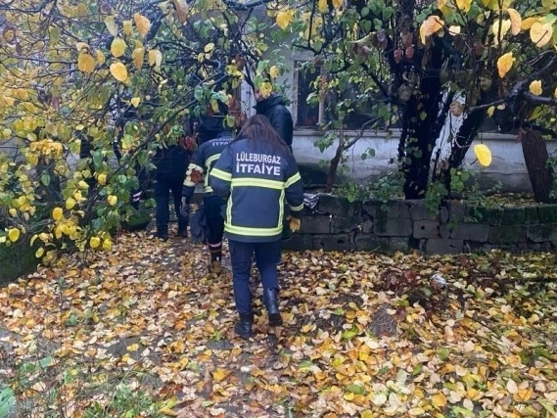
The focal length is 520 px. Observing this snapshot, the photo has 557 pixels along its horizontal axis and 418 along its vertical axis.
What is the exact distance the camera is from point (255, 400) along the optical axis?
130 inches

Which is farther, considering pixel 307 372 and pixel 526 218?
pixel 526 218

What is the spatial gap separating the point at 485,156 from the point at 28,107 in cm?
307

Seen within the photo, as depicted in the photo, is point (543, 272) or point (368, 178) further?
point (368, 178)

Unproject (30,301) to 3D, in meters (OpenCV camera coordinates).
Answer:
(-2.26, 0.84, 4.74)

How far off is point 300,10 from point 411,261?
9.54 ft

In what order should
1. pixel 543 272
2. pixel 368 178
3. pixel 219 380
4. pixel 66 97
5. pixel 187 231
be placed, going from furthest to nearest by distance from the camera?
pixel 368 178, pixel 187 231, pixel 543 272, pixel 66 97, pixel 219 380

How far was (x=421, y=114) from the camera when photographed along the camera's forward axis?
5.64 meters

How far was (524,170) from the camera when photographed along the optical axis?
893 centimetres

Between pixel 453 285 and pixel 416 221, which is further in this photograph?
pixel 416 221

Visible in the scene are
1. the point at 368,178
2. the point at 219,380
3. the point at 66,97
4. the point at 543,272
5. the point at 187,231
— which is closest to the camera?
the point at 219,380

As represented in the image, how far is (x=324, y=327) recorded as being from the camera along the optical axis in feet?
13.8

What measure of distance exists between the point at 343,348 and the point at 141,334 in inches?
63.5

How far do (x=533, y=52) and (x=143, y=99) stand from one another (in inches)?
128

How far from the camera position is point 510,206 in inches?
241

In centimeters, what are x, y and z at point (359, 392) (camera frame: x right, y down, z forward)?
(52, 117, 332)

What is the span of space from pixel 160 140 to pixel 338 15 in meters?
2.03

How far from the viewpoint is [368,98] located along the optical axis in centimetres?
624

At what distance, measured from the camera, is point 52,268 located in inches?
218

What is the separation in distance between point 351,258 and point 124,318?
255cm

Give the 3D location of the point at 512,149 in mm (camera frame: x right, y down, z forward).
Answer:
(4044, -1032, 8964)

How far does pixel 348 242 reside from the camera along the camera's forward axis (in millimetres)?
6035

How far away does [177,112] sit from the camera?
4184 millimetres
